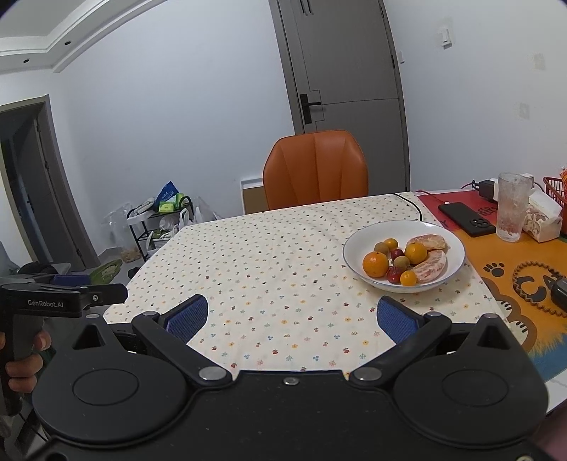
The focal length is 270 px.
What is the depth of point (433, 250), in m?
0.408
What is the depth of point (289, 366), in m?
0.290
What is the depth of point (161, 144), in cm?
203.6
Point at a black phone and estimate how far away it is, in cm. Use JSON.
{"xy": [466, 218], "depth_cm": 50.2}
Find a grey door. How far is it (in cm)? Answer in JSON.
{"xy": [344, 71], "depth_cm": 171.2}
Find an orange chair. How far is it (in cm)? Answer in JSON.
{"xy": [315, 168], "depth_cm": 121.8}
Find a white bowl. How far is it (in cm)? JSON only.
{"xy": [454, 248], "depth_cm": 38.5}
